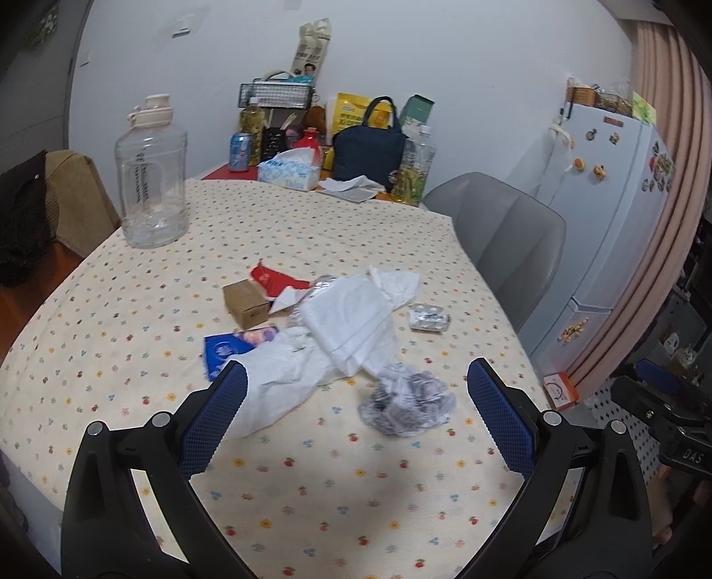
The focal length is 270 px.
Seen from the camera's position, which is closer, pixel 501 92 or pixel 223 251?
pixel 223 251

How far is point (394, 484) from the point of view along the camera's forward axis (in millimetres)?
166

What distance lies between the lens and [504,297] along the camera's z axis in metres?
0.662

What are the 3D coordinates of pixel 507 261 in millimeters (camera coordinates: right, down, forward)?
(424, -67, 684)

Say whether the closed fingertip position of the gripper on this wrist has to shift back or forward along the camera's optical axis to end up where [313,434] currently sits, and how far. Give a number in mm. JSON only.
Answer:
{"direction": "forward", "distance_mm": 59}

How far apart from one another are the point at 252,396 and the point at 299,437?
50mm

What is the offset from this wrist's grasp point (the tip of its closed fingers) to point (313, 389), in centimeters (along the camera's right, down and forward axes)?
(-3.4, 4.9, 7.9)

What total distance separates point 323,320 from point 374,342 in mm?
60

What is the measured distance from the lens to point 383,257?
1.461 ft

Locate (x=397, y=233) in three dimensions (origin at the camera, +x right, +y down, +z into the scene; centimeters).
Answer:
(8.4, -10.5, 54.4)

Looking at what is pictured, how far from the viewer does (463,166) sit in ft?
3.523

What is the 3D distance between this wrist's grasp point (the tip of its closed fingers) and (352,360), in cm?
10.0

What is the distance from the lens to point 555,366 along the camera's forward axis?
1127 mm

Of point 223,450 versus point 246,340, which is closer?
point 223,450

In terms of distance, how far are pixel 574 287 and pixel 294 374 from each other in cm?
120.2

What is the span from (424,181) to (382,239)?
314 millimetres

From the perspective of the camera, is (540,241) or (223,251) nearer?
(223,251)

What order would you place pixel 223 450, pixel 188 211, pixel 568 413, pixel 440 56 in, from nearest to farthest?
pixel 223 450
pixel 188 211
pixel 440 56
pixel 568 413

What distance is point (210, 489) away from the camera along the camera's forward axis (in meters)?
0.129

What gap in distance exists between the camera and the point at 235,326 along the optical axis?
10.24 inches

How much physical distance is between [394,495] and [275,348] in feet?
0.488

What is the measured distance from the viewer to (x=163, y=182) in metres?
0.301

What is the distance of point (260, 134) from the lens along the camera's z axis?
755 millimetres

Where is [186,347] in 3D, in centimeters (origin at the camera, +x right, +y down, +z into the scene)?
(-16.2, 5.9, 22.2)

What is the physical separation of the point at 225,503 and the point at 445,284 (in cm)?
40.2

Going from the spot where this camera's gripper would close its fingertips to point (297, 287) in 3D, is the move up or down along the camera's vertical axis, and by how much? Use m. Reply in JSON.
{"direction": "up", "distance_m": 0.032}

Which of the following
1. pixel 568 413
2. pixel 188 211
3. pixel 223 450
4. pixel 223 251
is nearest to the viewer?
pixel 223 450
